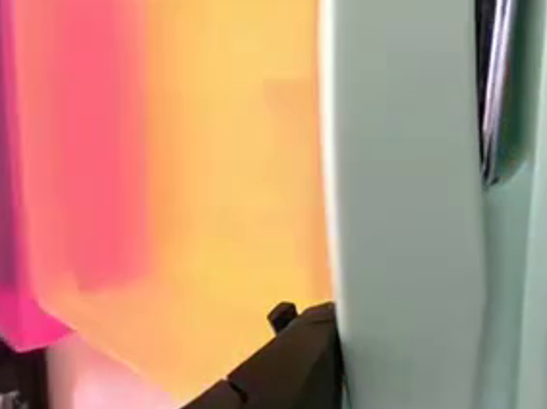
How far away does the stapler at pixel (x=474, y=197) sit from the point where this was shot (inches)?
3.0 in.
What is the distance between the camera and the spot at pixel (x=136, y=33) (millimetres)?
387 mm.
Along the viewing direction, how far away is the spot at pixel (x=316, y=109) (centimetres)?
26.5 cm.
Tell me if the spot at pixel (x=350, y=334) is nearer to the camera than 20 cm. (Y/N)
Y.
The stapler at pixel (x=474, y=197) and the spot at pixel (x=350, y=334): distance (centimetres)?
2.6 cm.
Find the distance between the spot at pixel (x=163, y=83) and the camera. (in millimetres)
380 mm.
